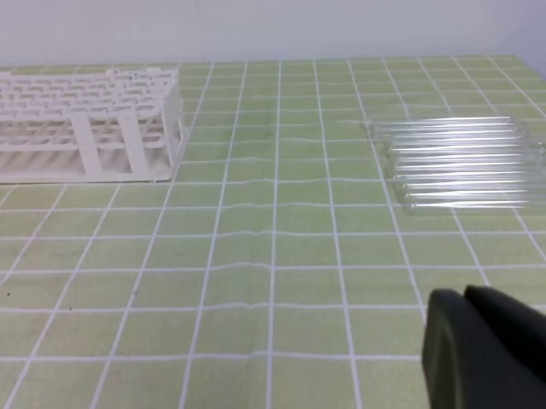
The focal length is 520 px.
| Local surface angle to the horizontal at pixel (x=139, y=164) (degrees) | 89 |
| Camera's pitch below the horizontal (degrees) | 33 |
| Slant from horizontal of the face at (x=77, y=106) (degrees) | 3 |
